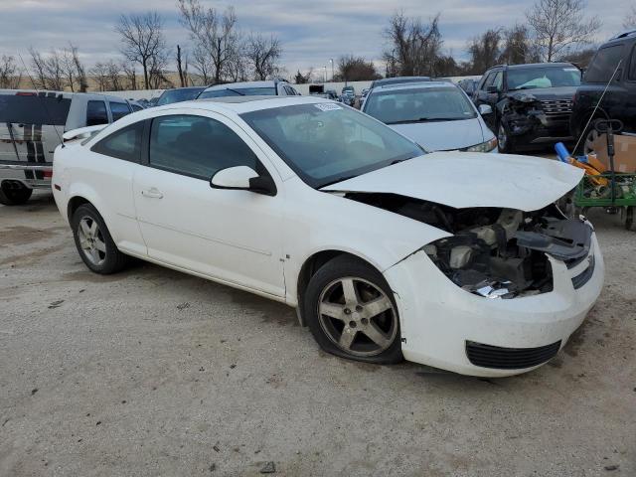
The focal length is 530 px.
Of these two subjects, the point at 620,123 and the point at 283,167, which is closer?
the point at 283,167

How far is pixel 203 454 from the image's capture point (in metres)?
2.54

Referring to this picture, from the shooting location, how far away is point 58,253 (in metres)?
5.90

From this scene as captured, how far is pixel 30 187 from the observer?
7895mm

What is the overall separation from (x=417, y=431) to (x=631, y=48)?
256 inches

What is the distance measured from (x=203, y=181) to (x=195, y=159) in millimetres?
240

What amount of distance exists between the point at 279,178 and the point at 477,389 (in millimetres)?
1705

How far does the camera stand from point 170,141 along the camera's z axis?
4.17m

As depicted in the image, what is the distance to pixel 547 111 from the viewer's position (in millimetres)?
9266

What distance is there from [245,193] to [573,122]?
6.44 meters

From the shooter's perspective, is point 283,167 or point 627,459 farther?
point 283,167

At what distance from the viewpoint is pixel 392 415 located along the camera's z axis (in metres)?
2.72

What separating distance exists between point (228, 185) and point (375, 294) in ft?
3.76

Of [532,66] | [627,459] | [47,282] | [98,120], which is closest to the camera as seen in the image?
[627,459]

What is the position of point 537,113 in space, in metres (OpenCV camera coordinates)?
(3.81, -2.17, 9.30)

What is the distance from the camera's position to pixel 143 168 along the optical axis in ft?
13.9

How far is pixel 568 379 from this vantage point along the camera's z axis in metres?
2.94

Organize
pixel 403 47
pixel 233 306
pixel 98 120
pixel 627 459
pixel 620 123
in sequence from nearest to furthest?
pixel 627 459, pixel 233 306, pixel 620 123, pixel 98 120, pixel 403 47

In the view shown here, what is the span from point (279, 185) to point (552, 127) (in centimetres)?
747

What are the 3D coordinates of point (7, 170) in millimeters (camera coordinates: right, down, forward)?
(-4497, -986, 7742)

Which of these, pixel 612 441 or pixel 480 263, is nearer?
pixel 612 441

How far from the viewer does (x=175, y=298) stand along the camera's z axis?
14.5 feet

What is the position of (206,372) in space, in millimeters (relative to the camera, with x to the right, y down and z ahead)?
(-677, 809, 3236)
